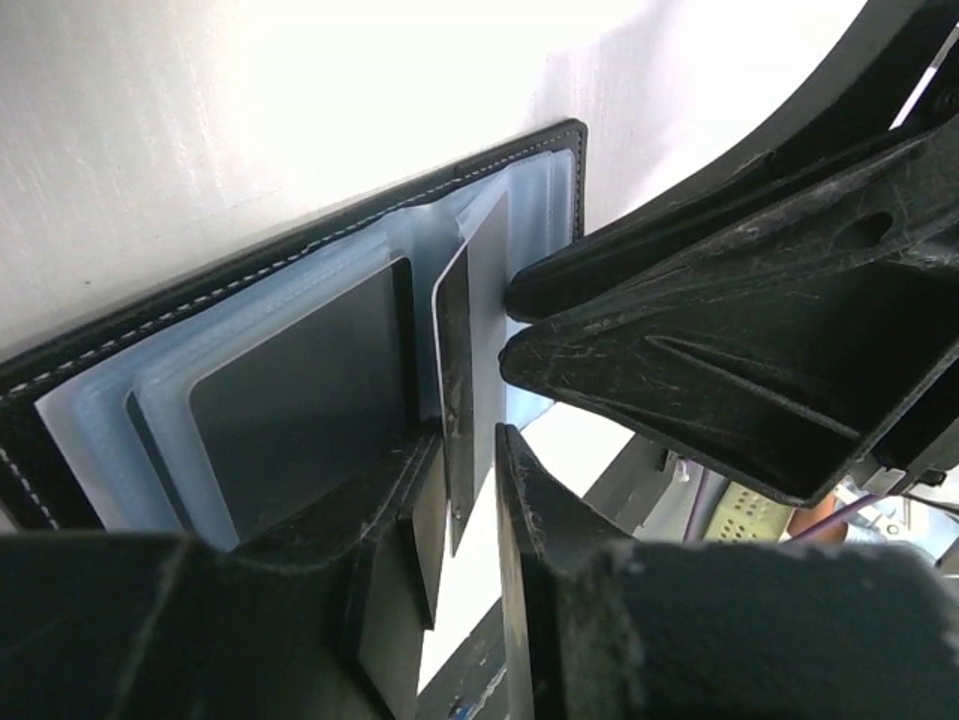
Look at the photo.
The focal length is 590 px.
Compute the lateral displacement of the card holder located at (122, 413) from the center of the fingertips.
left by 4.9 centimeters
